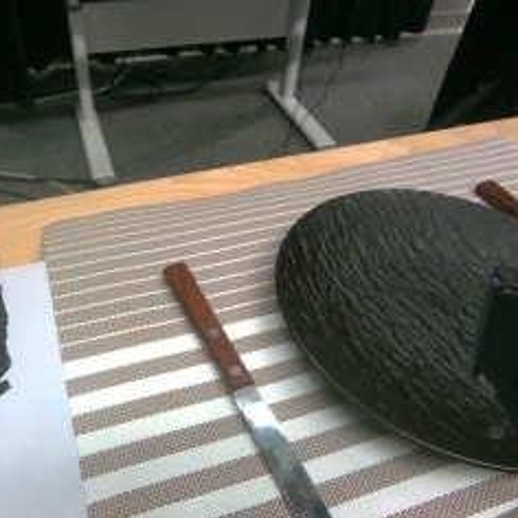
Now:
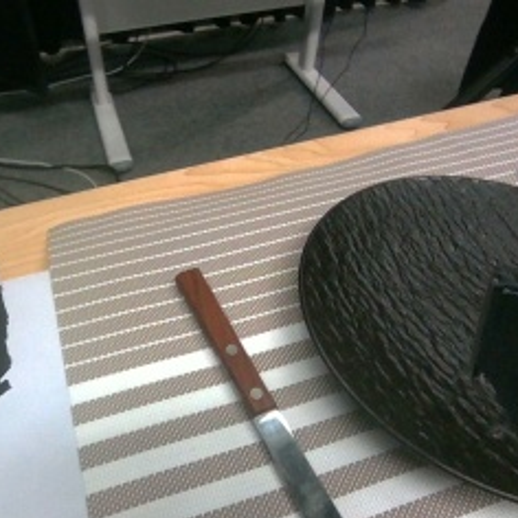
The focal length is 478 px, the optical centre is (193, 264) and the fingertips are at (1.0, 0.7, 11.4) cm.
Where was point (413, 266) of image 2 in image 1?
[377, 266]
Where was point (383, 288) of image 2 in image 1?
[350, 284]
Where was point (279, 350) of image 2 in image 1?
[257, 335]
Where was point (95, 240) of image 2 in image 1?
[88, 236]
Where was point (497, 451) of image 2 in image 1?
[445, 420]
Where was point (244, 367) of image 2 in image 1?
[225, 348]
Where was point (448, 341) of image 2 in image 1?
[406, 330]
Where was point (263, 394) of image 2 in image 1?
[242, 371]
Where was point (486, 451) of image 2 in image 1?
[436, 421]
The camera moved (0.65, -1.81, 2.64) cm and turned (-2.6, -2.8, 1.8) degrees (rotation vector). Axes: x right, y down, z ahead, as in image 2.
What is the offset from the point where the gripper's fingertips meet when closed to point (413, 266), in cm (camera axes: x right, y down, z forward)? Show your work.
Same point in image 1: (377, 266)
Lens distortion: small
Without the rotation = (377, 266) rotated by (2.6, 2.8, -1.8) degrees = (404, 238)
Shift in y = 238 - 266 = -28 px
Pixels from centre = 238 - 264 = -26 px
Depth = (focal length * move down - pixels from centre * move ahead) / shift = (478 * (-1.81) - (-26) * 2.64) / (-28) = (-865.18 - (-68.64)) / (-28) = -796.54 / (-28) = 28.4 cm
Right of the camera = (x - centre x) * depth / focal length = (413 - 193) * 28.4 / 478 = 13.1 cm
Down from the camera = (y - centre y) * depth / focal length = (266 - 264) * 28.4 / 478 = 0.1 cm
From the fingertips = (right, down, depth) - fingertips = (13.1, 0.1, 28.4) - (1.0, 0.7, 11.4) = (12.1, -0.6, 17.0) cm
Is that point where the fingertips would close? no
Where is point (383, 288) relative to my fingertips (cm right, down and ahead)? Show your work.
Same point in image 1: (350, 284)
Lens distortion: small
Without the rotation = (350, 284) rotated by (2.6, 2.8, -1.8) degrees = (376, 257)
Shift in y = 257 - 288 = -31 px
Pixels from centre = 257 - 264 = -7 px
Depth = (focal length * move down - pixels from centre * move ahead) / shift = (478 * (-1.81) - (-7) * 2.64) / (-31) = (-865.18 - (-18.48)) / (-31) = -846.7 / (-31) = 27.3 cm
Right of the camera = (x - centre x) * depth / focal length = (383 - 193) * 27.3 / 478 = 10.9 cm
Down from the camera = (y - centre y) * depth / focal length = (288 - 264) * 27.3 / 478 = 1.4 cm
From the fingertips = (right, down, depth) - fingertips = (10.9, 1.4, 27.3) - (1.0, 0.7, 11.4) = (9.9, 0.7, 15.9) cm
Is that point where the fingertips would close? no
